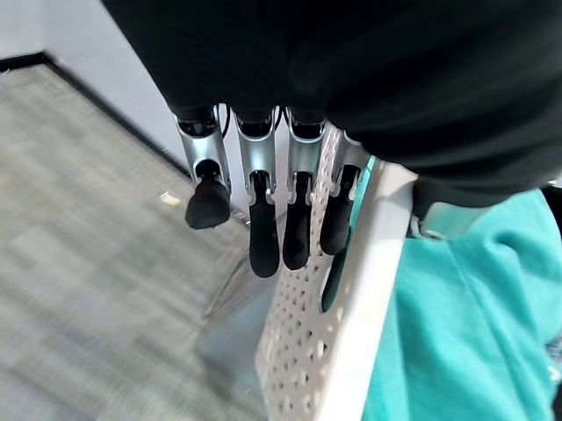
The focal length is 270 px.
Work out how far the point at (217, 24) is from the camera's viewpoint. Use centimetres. From where the picture was taken, the point at (217, 24) is about 5.9 centimeters away.
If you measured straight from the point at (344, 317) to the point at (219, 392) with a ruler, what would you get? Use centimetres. In the real scene, the point at (344, 317) and the point at (219, 392) are separated by 78.2 centimeters, point to point.
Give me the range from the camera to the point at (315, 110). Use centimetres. The point at (315, 110) has a depth from the camera of 7.9 centimeters.
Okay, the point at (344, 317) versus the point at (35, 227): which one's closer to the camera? Comparing how far the point at (344, 317) and the point at (35, 227) are from the camera, the nearer is the point at (344, 317).
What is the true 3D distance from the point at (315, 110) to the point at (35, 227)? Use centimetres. The real-world distance between the point at (315, 110) and the point at (35, 227) is approximately 90.8 centimeters.
